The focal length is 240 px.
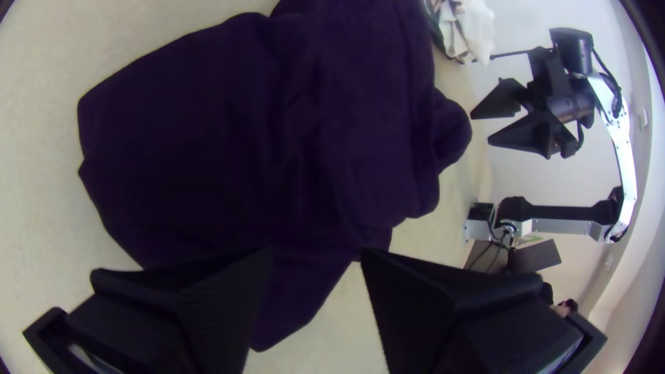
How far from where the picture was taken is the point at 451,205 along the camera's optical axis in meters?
0.385

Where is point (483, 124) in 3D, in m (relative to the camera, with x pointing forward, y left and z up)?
(0.547, -0.483, 0.195)

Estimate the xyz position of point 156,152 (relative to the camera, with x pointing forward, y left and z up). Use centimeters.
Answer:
(11.5, 9.2, 2.3)

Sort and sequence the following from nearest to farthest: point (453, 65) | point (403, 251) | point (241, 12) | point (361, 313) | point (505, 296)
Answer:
point (505, 296) → point (241, 12) → point (361, 313) → point (403, 251) → point (453, 65)

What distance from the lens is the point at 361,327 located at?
25.1cm

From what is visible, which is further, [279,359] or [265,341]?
[279,359]

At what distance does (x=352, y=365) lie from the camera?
247 mm

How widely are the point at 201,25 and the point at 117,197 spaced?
139mm

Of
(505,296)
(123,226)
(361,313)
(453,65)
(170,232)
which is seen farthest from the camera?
(453,65)

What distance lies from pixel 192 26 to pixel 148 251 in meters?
0.164

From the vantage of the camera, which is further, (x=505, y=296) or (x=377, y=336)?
(x=377, y=336)

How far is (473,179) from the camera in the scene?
46.7 centimetres

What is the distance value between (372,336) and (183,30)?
0.380m

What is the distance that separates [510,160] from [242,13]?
138.2 centimetres

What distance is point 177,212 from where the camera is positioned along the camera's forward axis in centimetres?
12.7

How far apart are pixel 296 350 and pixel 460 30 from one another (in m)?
0.548

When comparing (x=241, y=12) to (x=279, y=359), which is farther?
(x=279, y=359)

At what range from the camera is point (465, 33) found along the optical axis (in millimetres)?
306

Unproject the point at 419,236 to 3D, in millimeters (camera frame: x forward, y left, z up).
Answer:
(314, -147, -64)

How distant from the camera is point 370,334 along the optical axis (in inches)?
10.30

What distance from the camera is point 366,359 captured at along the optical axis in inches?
10.34

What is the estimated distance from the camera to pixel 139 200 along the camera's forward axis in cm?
11.1

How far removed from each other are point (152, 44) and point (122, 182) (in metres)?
0.102
